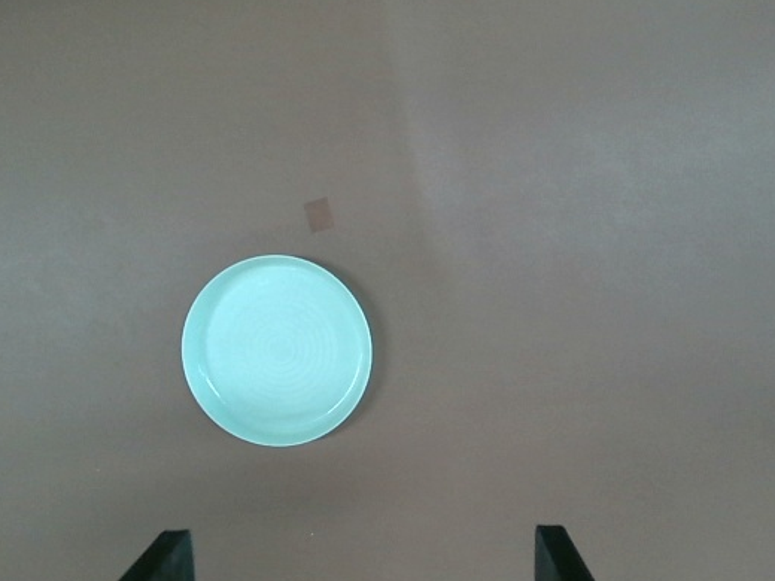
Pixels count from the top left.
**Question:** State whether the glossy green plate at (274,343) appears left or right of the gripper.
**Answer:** left

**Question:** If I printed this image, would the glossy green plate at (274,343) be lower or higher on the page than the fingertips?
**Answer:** higher

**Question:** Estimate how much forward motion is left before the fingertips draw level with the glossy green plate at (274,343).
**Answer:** 405 millimetres

